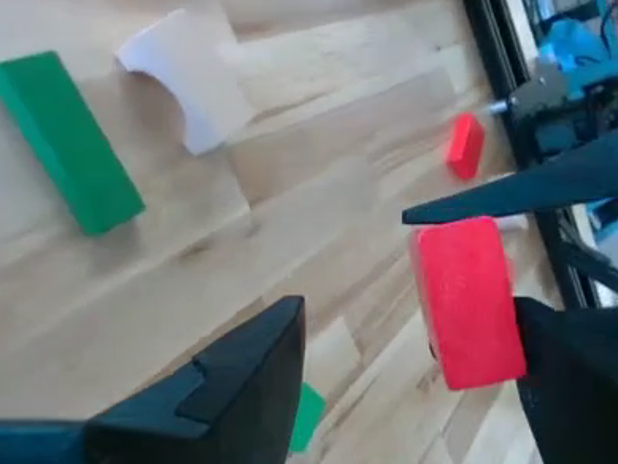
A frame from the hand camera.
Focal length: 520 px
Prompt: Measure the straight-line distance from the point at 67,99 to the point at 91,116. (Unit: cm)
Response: That's roughly 1.1 cm.

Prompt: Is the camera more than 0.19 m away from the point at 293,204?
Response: yes

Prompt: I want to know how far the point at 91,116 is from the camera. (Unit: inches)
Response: It's roughly 9.2 in from the lens.

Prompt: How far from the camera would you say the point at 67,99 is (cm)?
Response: Maybe 22.8 cm.

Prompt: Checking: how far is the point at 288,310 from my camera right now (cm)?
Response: 9.8 cm, roughly.

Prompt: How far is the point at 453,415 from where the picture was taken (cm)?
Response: 41.1 cm.

